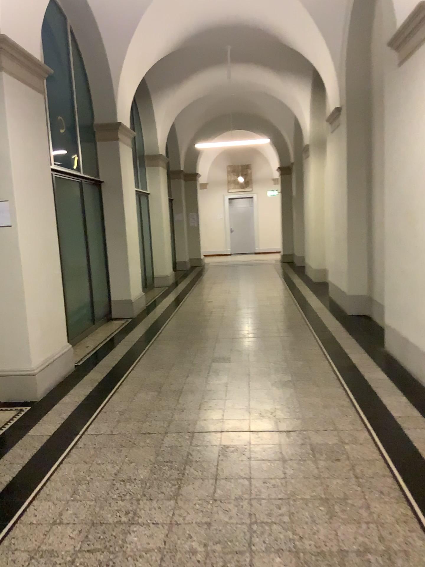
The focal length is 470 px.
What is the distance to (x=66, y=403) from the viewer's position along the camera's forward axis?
4.02m

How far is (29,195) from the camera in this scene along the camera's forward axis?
4141 millimetres

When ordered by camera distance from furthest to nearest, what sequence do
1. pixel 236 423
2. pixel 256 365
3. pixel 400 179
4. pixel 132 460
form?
pixel 256 365 → pixel 400 179 → pixel 236 423 → pixel 132 460

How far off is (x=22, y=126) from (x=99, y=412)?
2.50 metres

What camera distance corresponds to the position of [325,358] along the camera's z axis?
4.78 metres

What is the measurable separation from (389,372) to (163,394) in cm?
204

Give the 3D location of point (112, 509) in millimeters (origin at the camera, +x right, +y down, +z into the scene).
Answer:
(-522, 1227, 2490)

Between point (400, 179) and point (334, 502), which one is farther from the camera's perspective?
point (400, 179)

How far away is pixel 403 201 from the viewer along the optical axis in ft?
14.0

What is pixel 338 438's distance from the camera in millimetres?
3119

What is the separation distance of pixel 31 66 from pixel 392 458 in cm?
425

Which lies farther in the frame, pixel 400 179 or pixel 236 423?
pixel 400 179

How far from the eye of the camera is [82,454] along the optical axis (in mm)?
3100

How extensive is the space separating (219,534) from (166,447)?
0.96m

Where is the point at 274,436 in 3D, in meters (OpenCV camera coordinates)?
(0.43, 1.08, 3.20)

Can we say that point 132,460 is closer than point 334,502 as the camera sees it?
No

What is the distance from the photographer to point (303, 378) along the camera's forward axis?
14.0ft

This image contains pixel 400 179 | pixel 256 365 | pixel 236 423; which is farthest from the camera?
pixel 256 365

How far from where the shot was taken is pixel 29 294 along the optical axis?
4.13 m

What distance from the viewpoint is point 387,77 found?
4.89 m

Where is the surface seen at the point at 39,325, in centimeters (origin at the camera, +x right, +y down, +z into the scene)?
(-160, 45, 438)

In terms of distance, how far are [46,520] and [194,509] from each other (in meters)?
0.76

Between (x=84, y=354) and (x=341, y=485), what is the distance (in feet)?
10.2
